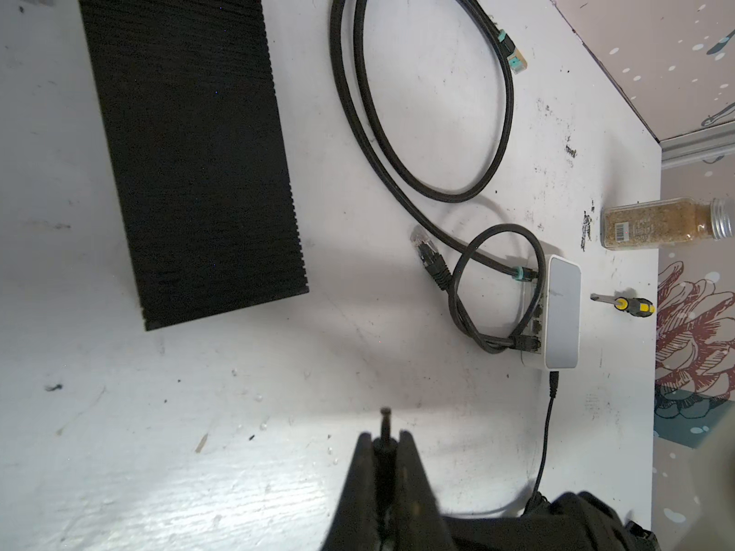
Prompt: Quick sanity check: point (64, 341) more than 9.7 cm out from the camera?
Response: yes

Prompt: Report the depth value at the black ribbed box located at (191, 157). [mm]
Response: 128 mm

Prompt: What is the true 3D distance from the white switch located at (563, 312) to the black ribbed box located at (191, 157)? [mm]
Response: 324 mm

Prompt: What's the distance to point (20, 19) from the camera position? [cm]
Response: 12.3 cm

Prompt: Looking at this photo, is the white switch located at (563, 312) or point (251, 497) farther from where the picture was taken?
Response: the white switch located at (563, 312)

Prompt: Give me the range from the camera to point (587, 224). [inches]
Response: 14.8 in

